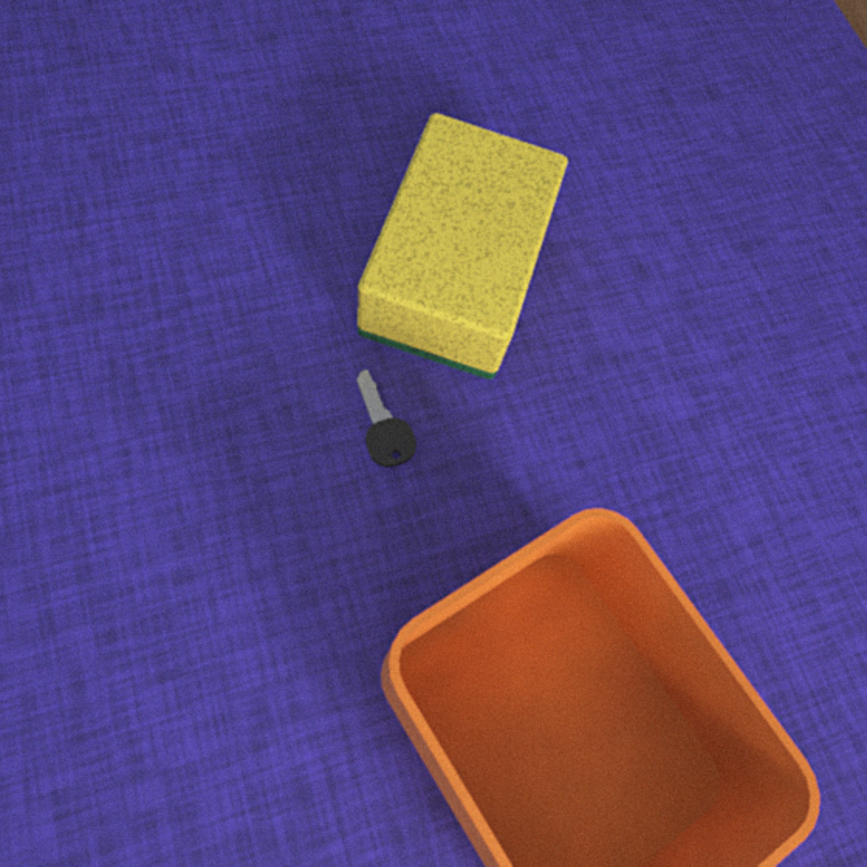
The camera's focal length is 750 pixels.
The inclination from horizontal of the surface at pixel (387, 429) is 0 degrees.
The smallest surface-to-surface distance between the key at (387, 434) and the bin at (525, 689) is 60 mm.
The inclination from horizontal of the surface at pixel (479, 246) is 0 degrees.
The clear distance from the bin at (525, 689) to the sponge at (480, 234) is 78 mm.
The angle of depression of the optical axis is 68 degrees.
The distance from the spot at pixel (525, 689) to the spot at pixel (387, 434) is 115 mm.
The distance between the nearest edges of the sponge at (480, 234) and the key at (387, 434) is 15 mm.
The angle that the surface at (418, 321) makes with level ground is 90 degrees.
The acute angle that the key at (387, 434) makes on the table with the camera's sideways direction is 69 degrees.
